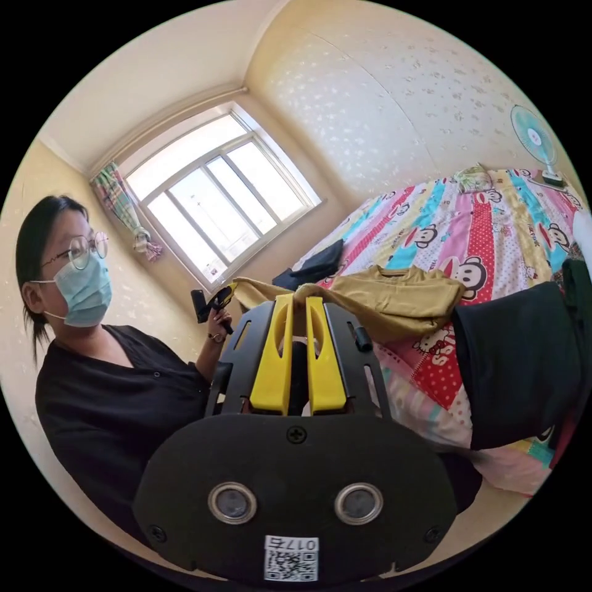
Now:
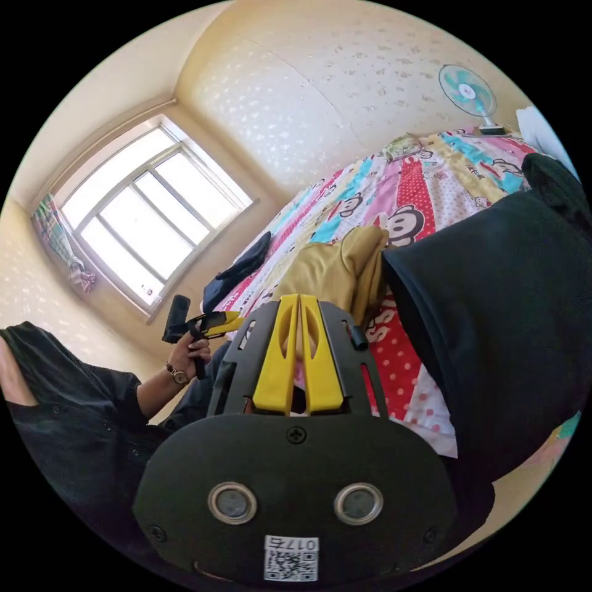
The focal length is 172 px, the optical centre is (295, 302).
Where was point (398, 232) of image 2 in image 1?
[465, 282]
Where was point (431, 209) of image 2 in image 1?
[493, 268]
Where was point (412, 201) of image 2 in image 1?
[480, 254]
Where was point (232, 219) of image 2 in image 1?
[300, 216]
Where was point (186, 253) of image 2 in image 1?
[252, 241]
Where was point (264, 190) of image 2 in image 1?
[332, 191]
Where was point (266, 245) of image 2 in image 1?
[339, 252]
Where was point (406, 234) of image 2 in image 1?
[471, 287]
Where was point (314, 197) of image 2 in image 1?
[385, 211]
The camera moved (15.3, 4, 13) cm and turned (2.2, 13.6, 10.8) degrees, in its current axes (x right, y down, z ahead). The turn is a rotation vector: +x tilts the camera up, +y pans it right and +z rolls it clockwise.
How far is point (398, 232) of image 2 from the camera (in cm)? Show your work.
In image 1: (465, 282)
Lens distortion: too large to triangulate
Depth by eye ≈ 36.4 cm
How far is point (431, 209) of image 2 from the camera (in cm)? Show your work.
In image 1: (493, 268)
Lens distortion: too large to triangulate
Depth by eye ≈ 32.4 cm
